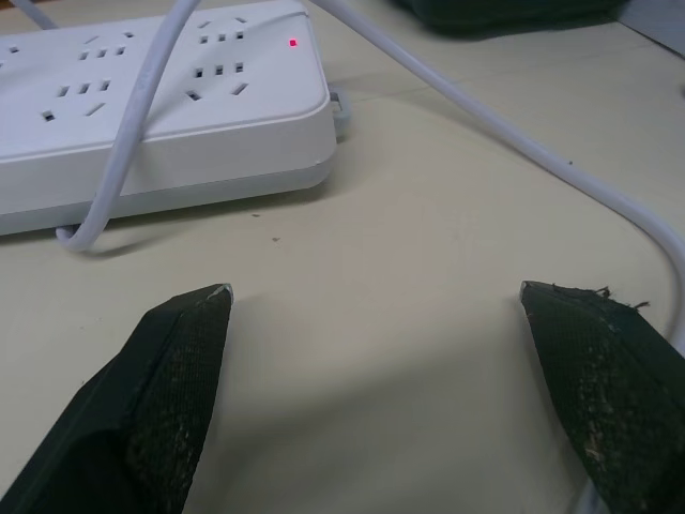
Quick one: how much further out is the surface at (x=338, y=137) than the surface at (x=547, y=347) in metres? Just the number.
0.08
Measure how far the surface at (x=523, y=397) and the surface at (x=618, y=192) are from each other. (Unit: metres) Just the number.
0.08
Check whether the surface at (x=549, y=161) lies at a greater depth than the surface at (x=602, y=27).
No.
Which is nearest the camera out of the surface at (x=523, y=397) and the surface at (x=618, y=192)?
surface at (x=523, y=397)
